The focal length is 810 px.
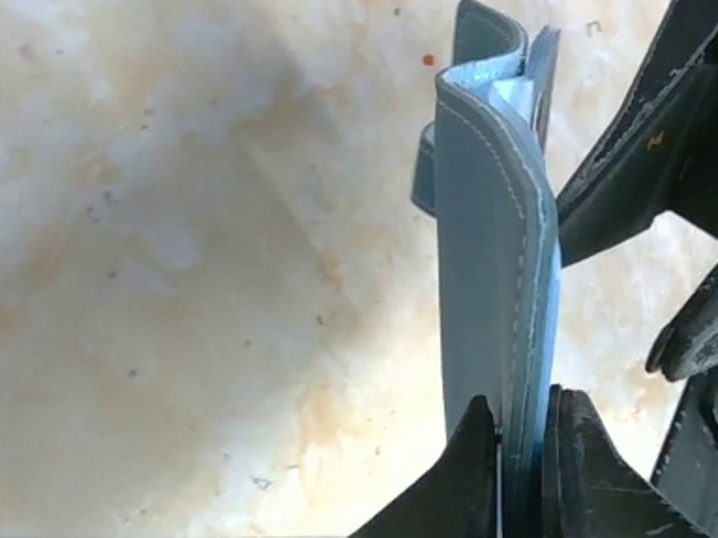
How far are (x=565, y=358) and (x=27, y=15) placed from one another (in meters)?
0.25

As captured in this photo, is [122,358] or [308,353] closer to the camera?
[122,358]

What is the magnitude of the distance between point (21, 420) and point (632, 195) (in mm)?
154

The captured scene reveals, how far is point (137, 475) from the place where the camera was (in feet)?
0.72

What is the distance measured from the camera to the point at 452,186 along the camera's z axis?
0.14 m

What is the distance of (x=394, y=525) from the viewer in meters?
0.09

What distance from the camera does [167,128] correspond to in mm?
243

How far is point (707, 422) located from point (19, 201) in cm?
38.9

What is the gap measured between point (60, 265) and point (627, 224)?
0.463ft

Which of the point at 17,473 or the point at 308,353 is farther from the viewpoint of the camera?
the point at 308,353

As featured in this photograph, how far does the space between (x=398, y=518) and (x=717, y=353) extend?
0.11 m

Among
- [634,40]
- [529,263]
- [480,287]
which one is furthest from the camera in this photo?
[634,40]

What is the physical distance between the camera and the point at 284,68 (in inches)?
10.85

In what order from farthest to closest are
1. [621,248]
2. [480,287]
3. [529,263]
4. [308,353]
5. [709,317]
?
[621,248], [308,353], [709,317], [480,287], [529,263]

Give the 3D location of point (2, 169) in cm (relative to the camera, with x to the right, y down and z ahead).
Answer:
(-8.1, -2.3, 21.1)

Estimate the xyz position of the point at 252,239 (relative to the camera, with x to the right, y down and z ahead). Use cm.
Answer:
(-3.0, -0.9, 25.5)

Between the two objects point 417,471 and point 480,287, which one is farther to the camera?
point 417,471

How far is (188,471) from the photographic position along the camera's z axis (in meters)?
0.23

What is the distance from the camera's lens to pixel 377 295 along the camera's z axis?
0.945 ft

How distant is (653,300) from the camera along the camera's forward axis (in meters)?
0.44

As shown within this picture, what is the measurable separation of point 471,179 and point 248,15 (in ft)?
0.51

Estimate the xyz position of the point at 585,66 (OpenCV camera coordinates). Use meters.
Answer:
(0.121, -0.109, 0.422)

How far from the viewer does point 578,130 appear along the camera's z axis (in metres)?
0.41
